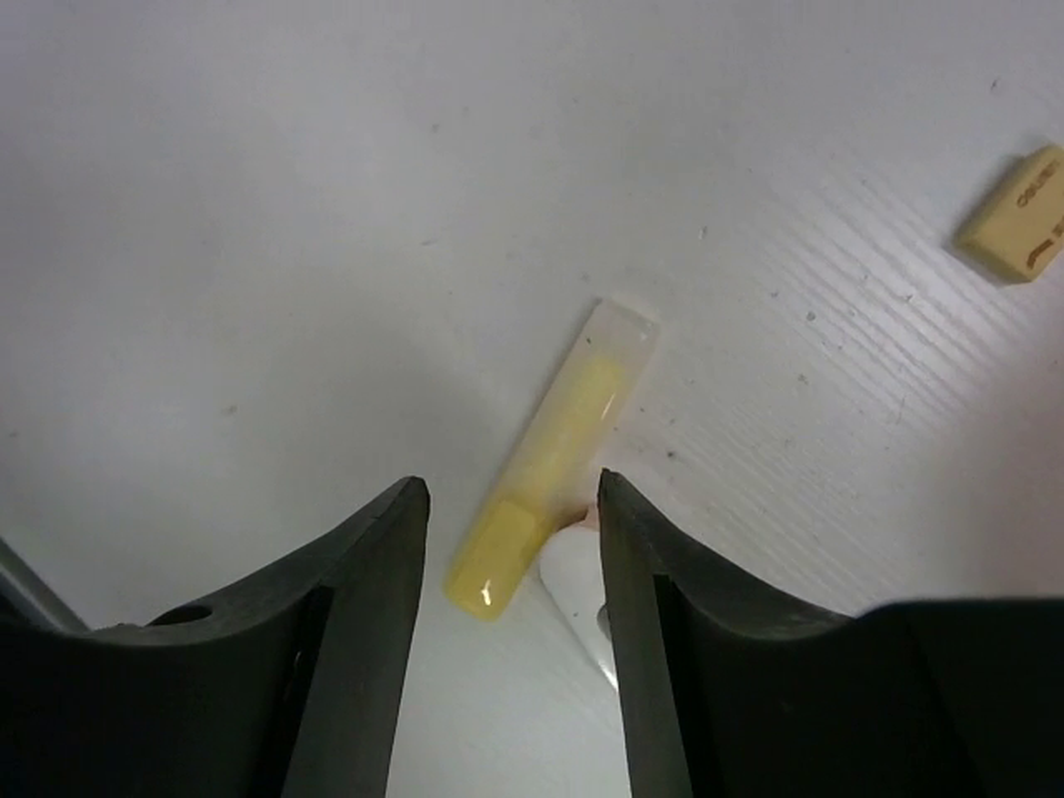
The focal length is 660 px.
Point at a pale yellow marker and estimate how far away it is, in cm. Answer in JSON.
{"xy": [534, 497], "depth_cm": 21.7}
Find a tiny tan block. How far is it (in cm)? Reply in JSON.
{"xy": [1014, 233], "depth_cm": 18.5}
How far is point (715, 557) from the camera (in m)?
0.094
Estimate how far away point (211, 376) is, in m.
0.248
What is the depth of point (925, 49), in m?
0.195
